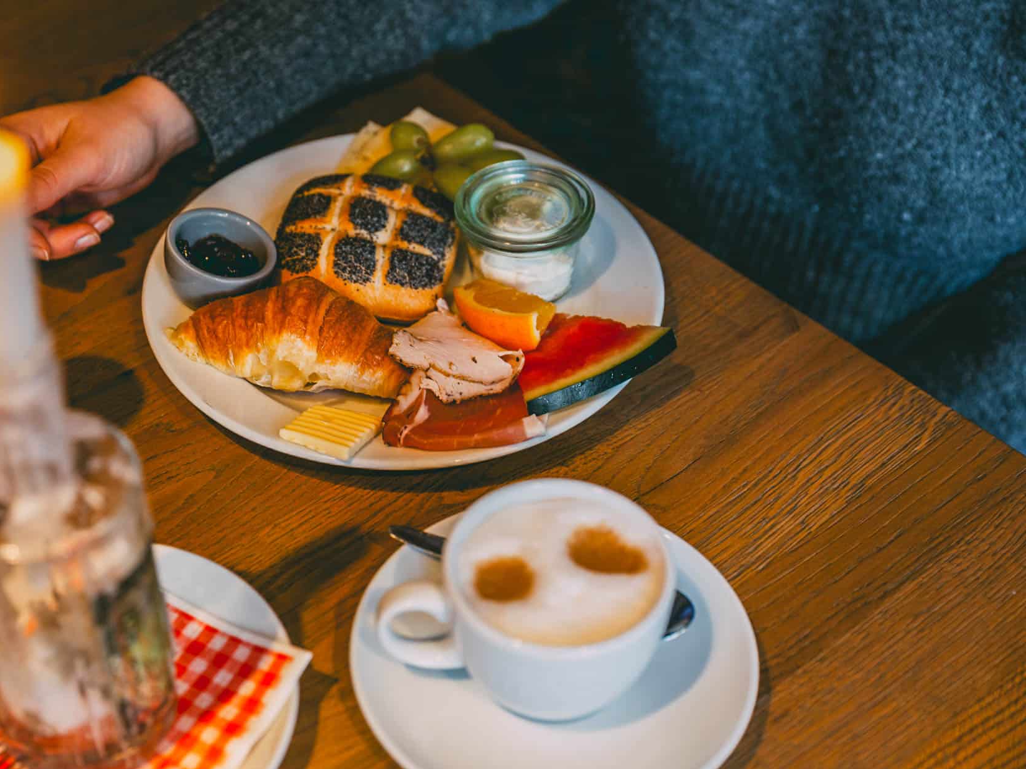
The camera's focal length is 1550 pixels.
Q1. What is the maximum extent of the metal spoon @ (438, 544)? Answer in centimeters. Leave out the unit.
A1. 13.6

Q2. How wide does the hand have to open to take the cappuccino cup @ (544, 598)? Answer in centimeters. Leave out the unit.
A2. 9.1

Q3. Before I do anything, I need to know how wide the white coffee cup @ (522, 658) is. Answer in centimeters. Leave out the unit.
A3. 8.8

